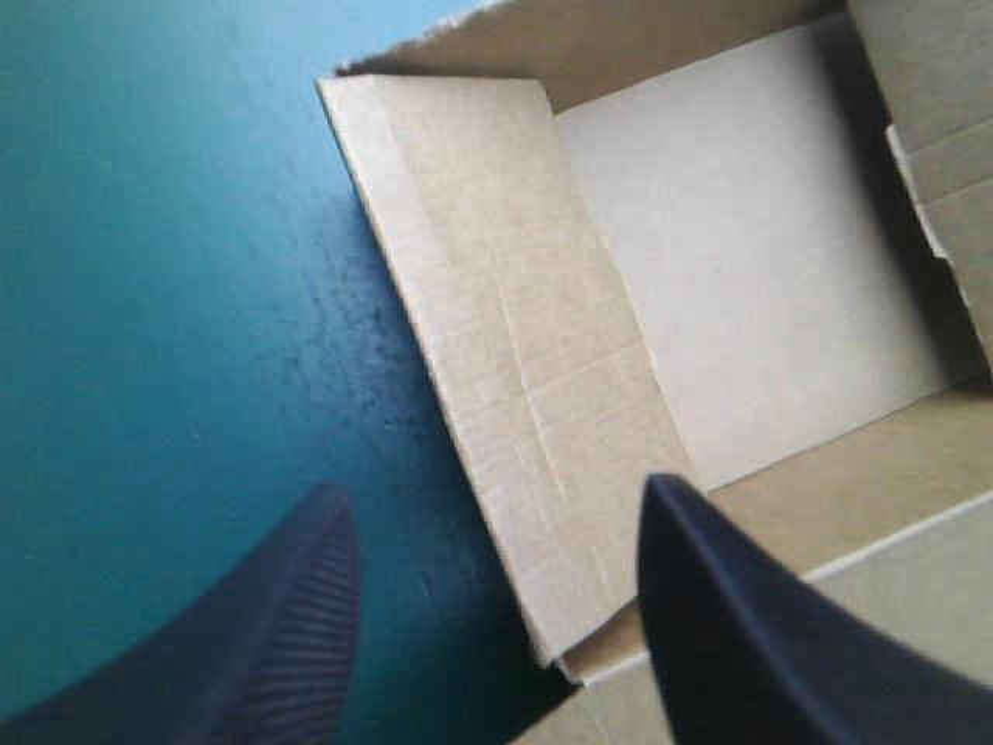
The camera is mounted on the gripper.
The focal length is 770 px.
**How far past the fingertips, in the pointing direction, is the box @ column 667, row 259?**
It's 22.5 centimetres.

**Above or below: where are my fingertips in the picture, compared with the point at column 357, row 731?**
In the picture, the fingertips are above the point at column 357, row 731.

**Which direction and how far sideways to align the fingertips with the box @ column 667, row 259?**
For the box @ column 667, row 259: 7.8 centimetres right.

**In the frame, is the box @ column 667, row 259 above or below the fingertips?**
In the frame, the box @ column 667, row 259 is above the fingertips.

